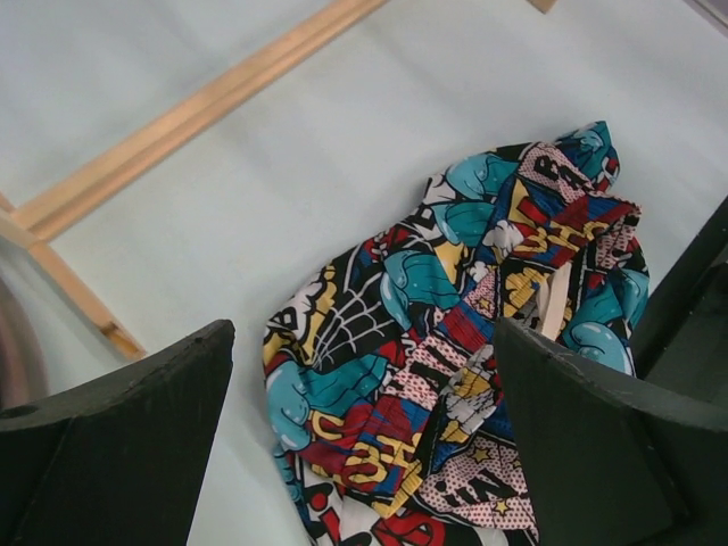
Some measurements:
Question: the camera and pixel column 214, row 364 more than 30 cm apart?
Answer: no

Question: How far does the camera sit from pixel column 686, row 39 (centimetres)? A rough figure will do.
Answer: 55 cm

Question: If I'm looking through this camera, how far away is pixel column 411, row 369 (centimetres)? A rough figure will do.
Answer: 37 cm

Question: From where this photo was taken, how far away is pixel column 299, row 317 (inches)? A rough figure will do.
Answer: 14 in

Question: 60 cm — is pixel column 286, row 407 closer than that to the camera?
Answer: yes

